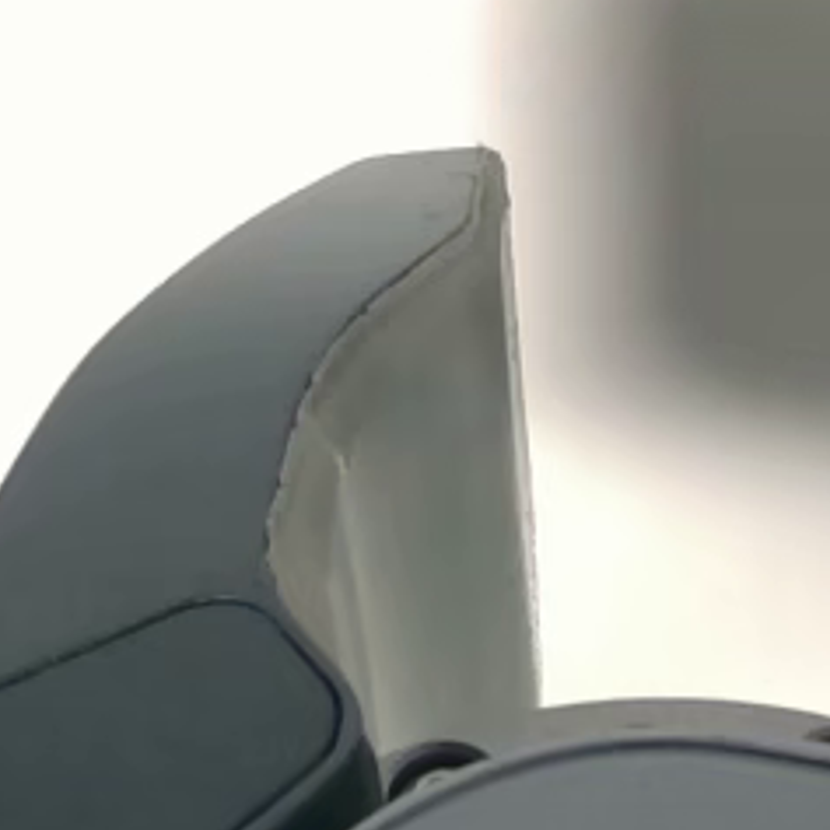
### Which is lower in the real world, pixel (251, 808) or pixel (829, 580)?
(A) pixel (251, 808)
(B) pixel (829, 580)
B

